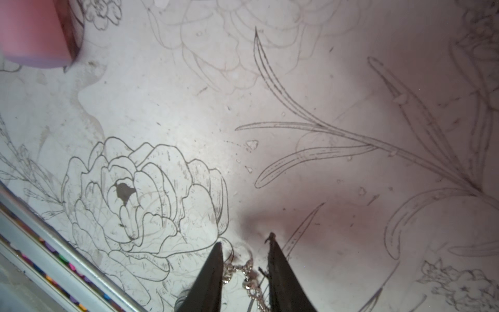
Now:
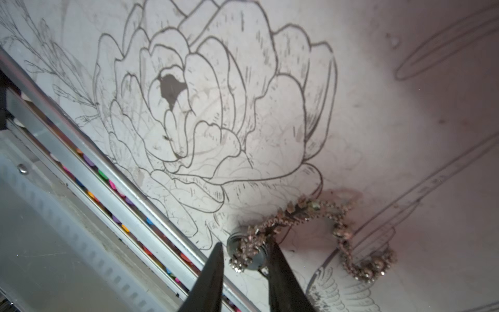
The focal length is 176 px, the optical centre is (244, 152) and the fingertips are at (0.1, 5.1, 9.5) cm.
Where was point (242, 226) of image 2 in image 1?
[185, 289]
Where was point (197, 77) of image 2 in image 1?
[143, 185]
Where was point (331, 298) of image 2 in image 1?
out of view
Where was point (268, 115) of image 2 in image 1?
[192, 208]
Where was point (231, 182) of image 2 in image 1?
[173, 254]
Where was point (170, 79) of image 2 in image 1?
[124, 186]
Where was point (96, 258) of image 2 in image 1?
out of view
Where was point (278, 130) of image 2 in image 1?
[199, 217]
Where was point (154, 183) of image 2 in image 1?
[112, 261]
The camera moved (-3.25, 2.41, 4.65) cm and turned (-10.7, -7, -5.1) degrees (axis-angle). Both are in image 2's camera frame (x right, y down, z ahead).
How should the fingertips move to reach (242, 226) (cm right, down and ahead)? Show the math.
Match in image 1: (185, 289)
Lens distortion: small
Without the rotation = (185, 289) rotated by (10.7, 7, 5.1) degrees = (204, 235)
Parallax in x = 204 - 242 = -38 px
Pixels from centre = 204 - 244 = -40 px
Depth = (focal length * move right - pixels from centre * move ahead) / parallax = (176 * (-3.25) - (-40) * 4.65) / (-38) = (-572 - (-186)) / (-38) = -386 / (-38) = 10.2 cm
Right of the camera ≈ -0.2 cm
Down from the camera ≈ 4.0 cm
Offset = (right, down, depth) - fingertips = (-0.2, 4.0, 10.2) - (0.1, 5.1, 9.5) = (-0.3, -1.1, 0.7) cm
Between the fingers? maybe
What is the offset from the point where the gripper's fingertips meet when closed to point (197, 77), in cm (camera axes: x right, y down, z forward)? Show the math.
Match in image 1: (143, 185)
Lens distortion: small, but non-square pixels can throw off triangulation
Depth by eye ≈ 8.1 cm
Right of the camera ≈ -2.2 cm
Down from the camera ≈ -3.2 cm
Offset = (right, down, depth) - fingertips = (-2.2, -3.2, 8.1) - (0.1, 5.1, 9.5) = (-2.3, -8.3, -1.4) cm
Between the fingers? no
